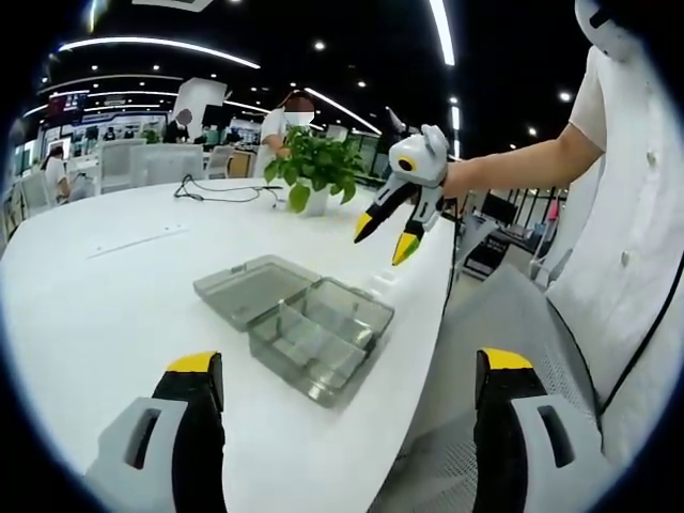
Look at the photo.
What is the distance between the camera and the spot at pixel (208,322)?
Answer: 24.1 cm
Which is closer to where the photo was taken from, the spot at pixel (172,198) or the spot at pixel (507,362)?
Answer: The spot at pixel (507,362)
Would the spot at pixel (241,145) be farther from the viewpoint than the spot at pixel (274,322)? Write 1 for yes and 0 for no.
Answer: 1
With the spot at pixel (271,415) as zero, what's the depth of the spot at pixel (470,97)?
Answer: 261.9 cm
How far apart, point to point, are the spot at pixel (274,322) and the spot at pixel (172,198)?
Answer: 71.1 cm
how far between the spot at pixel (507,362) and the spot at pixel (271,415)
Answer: 19.7 cm
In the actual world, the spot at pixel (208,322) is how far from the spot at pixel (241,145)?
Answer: 515.0 cm
